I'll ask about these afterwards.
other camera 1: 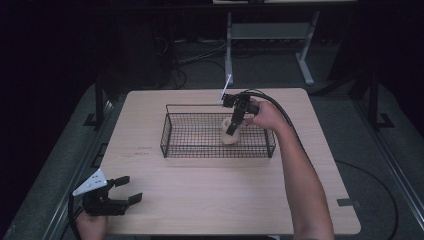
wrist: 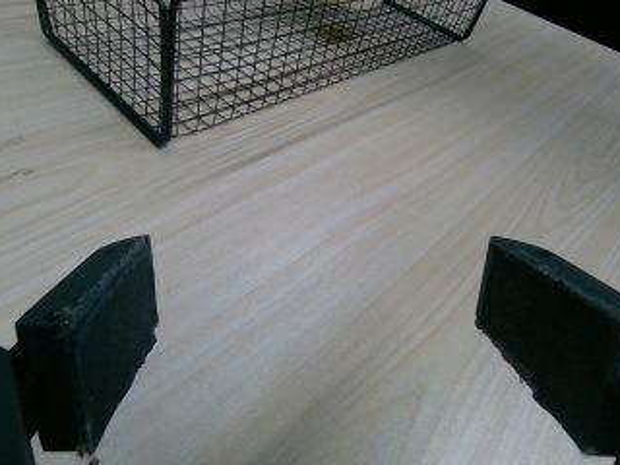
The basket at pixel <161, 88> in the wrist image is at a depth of 21.2 cm.
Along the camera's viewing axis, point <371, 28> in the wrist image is 42.5 cm out.
